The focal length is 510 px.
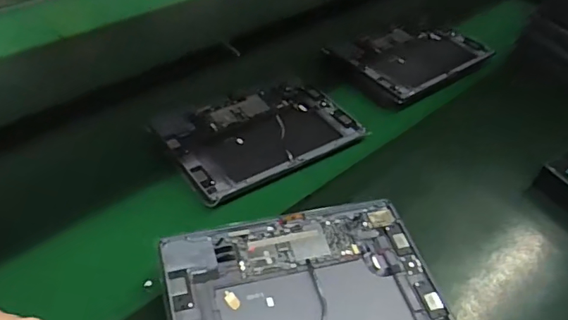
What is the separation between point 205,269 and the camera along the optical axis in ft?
1.598

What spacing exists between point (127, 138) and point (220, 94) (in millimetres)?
155

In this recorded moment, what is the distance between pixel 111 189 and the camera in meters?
0.623

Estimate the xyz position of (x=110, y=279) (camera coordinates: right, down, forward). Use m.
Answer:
(-0.178, 0.123, 0.525)

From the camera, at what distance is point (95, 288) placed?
516mm

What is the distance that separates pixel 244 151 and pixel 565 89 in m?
0.564

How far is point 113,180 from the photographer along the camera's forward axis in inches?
24.88

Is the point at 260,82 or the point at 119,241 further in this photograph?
the point at 260,82

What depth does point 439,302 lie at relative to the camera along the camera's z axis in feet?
1.626

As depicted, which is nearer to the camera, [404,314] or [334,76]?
[404,314]

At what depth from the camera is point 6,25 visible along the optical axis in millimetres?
932

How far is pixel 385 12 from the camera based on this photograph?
0.971 metres

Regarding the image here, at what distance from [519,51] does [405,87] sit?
27.6 centimetres

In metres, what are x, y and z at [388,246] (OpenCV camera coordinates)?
(0.112, 0.092, 0.541)

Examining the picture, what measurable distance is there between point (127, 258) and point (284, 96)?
0.350m

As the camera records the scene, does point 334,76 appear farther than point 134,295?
Yes

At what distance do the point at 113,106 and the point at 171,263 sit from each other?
316mm

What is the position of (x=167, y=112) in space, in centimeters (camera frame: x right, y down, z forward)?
(-16.3, -6.6, 71.1)

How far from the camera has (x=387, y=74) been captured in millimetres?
830

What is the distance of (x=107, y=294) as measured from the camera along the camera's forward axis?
0.515m

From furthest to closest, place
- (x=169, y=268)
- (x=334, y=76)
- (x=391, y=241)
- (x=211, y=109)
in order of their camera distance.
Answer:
(x=334, y=76)
(x=211, y=109)
(x=391, y=241)
(x=169, y=268)

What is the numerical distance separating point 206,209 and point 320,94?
289 mm

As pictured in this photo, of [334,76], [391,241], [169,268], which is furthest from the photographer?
[334,76]
